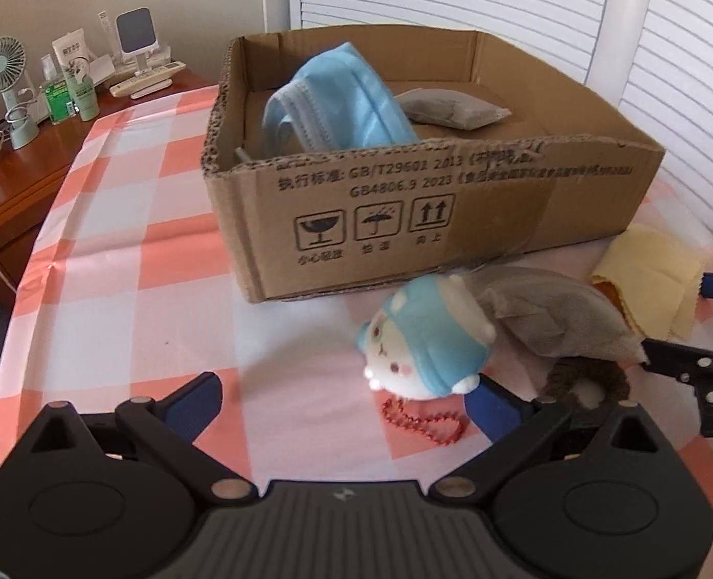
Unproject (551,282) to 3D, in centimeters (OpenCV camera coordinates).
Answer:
(9.0, -0.3, 15.9)

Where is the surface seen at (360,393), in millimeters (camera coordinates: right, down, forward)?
(2, 44, 158)

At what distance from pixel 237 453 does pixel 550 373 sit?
0.14m

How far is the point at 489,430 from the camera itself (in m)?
0.11

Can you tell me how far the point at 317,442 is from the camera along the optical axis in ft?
0.47

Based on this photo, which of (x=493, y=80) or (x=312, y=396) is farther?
(x=493, y=80)

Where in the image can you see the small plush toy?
(425, 342)

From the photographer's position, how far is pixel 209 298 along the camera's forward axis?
0.610ft

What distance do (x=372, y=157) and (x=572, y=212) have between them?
127mm

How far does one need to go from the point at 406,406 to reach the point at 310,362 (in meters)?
0.05

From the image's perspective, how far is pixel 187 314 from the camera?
0.18 metres

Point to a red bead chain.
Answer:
(425, 421)

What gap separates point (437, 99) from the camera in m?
0.27

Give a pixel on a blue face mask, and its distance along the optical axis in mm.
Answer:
(343, 102), 158 mm

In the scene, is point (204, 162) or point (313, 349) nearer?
point (204, 162)

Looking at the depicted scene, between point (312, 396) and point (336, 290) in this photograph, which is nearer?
point (312, 396)

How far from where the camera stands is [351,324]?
0.588ft

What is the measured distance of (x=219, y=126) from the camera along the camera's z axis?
0.14m

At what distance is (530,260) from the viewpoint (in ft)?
0.68

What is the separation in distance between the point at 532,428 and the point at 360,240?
10.6 centimetres
